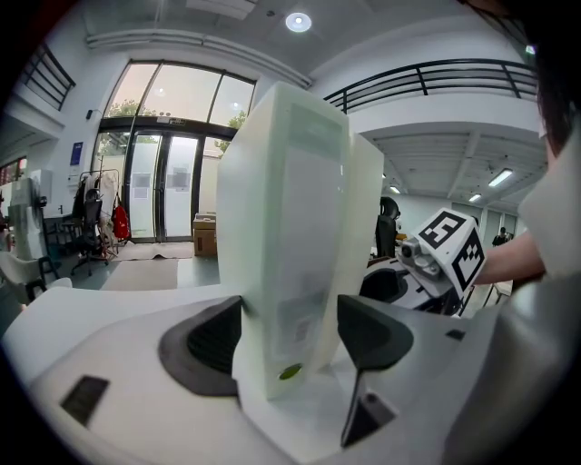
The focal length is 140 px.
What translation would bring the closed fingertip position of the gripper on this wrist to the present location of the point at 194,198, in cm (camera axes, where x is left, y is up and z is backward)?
(208.0, 73.6, -242.9)

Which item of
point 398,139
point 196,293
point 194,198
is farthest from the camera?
point 194,198

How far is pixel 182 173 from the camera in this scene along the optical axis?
7.509 ft

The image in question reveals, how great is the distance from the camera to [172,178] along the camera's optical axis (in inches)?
86.44

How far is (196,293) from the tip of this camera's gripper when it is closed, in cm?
34.4

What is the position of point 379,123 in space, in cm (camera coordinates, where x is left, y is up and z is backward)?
(-131.3, 157.6, -149.9)

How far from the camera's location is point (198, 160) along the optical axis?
2.408 meters

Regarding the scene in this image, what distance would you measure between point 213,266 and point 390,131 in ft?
11.103

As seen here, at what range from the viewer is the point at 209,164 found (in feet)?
8.509

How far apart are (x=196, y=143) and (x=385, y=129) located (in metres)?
3.547

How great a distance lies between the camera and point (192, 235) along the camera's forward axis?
8.709 feet

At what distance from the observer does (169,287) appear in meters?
1.156

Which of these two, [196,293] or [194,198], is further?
[194,198]

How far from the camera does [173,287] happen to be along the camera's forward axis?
118.6cm

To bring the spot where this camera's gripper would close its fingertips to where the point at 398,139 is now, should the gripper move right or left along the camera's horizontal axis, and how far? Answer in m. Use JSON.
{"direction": "right", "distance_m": 2.003}

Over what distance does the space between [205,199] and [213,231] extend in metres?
1.007

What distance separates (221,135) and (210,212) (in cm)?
176.9

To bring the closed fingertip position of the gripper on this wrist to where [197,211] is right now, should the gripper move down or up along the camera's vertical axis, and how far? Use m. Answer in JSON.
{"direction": "up", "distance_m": 0.468}

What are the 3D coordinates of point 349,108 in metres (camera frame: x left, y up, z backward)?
(-1.129, 2.343, -1.980)

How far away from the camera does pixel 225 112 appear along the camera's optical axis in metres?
2.429

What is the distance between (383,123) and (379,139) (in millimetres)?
782

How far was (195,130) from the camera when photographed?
2.159m

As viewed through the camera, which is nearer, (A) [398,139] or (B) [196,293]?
(B) [196,293]

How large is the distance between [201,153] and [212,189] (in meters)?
0.852

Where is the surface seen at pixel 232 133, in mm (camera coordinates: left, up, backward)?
(1355, 2240, -2643)

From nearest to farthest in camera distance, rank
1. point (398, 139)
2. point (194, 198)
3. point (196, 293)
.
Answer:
point (196, 293) < point (398, 139) < point (194, 198)
